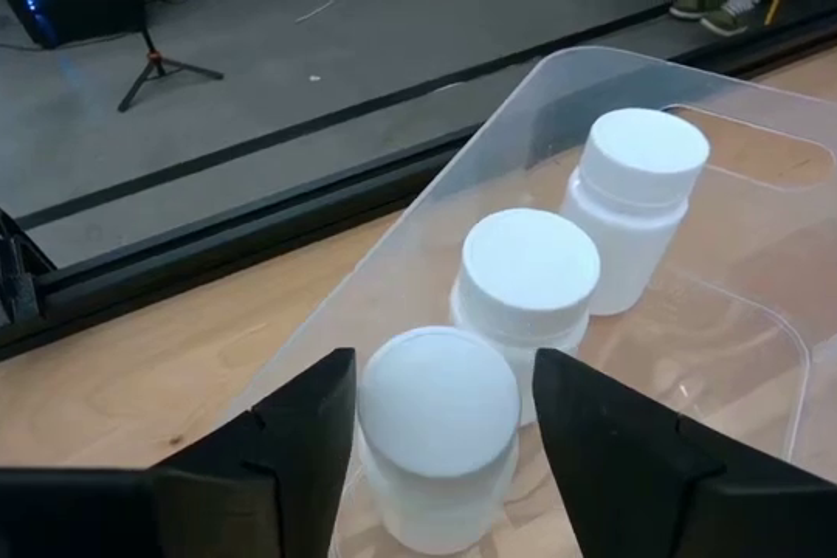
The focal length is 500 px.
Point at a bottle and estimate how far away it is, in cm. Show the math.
Position in the image: (647, 152)
Edges: (568, 186), (674, 232)
Span in pixels = √((674 - 568)² + (232 - 186)²) = 116 px
True span ≈ 3.8 cm
Distance from the camera = focal length × true span / span in pixels = 500 × 3.8 / 116 = 16.4 cm
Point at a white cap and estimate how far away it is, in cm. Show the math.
Position in the image: (439, 400)
Edges: (439, 327), (439, 476)
Span in pixels = 476 - 327 = 149 px
True span ≈ 3.2 cm
Distance from the camera = focal length × true span / span in pixels = 500 × 3.2 / 149 = 10.7 cm
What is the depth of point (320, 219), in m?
0.232
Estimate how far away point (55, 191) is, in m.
1.497
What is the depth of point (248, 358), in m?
0.200
